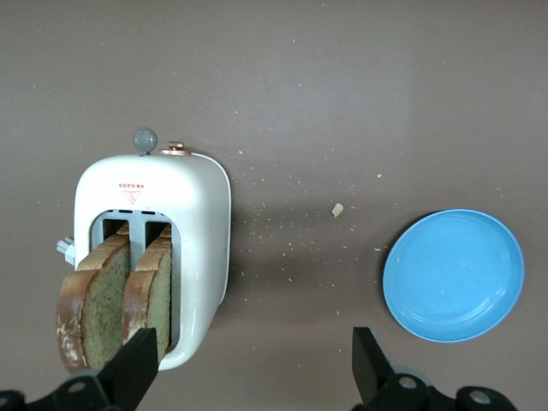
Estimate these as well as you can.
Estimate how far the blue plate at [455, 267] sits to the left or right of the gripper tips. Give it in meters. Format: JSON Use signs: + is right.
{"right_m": 0.271}
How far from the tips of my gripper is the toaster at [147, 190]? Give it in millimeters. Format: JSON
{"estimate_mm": 199}
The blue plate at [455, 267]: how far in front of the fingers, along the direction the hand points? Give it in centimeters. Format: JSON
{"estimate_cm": 31.4}
